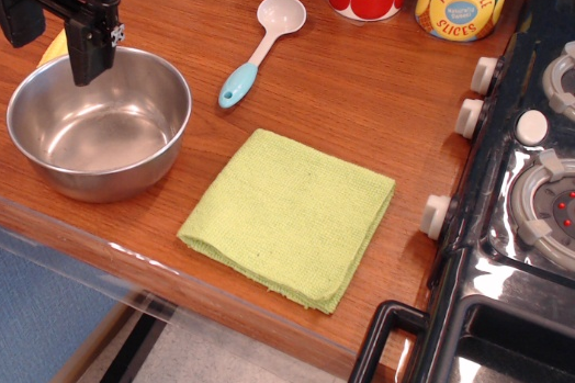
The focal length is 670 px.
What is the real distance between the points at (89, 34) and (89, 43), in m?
0.006
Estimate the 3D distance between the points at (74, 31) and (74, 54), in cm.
1.8
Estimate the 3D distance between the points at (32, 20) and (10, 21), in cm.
1.8
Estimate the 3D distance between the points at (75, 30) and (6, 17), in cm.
6.5
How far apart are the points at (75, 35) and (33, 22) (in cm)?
7.2
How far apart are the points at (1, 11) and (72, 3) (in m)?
0.052
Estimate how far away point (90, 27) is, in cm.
35.3
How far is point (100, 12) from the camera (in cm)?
35.4
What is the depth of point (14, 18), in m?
0.398
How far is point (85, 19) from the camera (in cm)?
35.3
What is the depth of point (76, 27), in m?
0.351
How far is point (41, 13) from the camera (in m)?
0.415
